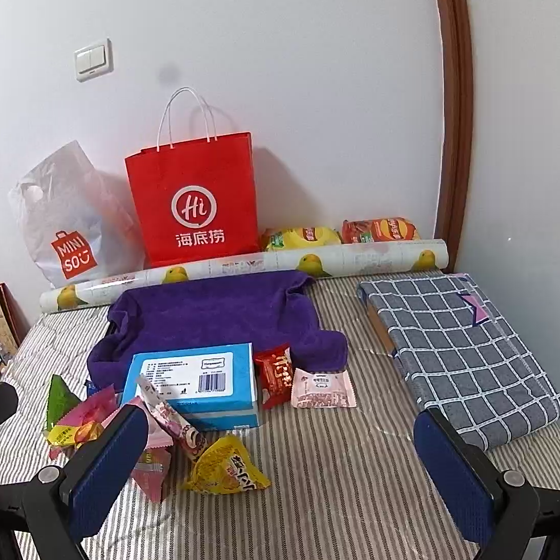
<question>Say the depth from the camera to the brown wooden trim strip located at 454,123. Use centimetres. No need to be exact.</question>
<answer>Somewhere near 54 centimetres.</answer>
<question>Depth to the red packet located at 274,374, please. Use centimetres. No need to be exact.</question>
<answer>Close to 37 centimetres.</answer>
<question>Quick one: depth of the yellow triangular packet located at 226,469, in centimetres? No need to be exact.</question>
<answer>27 centimetres, roughly.</answer>
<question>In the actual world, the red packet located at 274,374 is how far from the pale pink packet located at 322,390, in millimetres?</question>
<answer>The distance is about 60 millimetres.</answer>
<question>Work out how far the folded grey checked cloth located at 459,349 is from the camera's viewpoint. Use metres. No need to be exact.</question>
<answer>0.40 metres or so.</answer>
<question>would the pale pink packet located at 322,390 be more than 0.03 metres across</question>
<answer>yep</answer>
